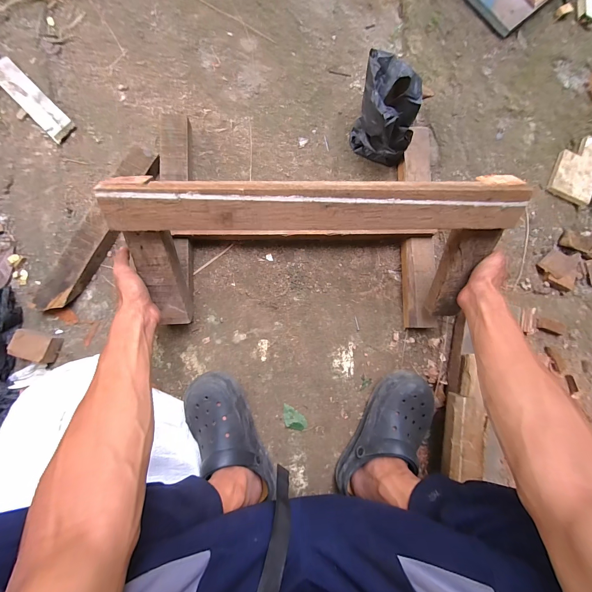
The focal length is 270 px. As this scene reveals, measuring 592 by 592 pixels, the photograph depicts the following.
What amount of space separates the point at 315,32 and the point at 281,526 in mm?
1010

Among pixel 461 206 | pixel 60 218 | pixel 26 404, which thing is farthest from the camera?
pixel 60 218

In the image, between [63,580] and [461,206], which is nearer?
[63,580]

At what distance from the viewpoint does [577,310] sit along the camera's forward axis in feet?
2.074

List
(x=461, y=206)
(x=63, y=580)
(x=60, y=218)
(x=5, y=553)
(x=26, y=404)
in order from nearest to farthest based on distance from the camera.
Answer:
1. (x=63, y=580)
2. (x=5, y=553)
3. (x=461, y=206)
4. (x=26, y=404)
5. (x=60, y=218)

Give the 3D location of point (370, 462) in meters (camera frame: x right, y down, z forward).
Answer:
(0.137, 0.305, 0.502)

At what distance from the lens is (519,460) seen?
283mm

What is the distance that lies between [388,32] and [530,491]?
3.115ft

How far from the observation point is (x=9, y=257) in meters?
0.574

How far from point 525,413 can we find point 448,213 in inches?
10.16

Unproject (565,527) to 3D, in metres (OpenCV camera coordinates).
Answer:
(0.226, 0.194, 0.230)

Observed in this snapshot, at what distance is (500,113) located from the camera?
668mm

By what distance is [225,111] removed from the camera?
25.44 inches

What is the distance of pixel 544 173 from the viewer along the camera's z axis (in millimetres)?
654

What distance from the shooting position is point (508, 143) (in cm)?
65.6

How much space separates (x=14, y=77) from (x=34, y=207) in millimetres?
294

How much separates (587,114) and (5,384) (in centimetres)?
144.5

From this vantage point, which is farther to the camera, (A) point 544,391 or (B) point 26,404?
(B) point 26,404

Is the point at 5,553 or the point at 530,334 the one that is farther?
the point at 530,334

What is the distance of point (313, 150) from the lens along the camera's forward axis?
64.5 cm

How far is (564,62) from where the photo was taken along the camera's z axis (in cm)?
68.6

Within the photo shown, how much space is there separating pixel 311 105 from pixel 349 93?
0.098 metres

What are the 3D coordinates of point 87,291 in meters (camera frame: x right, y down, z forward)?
(-0.448, -0.010, 0.590)
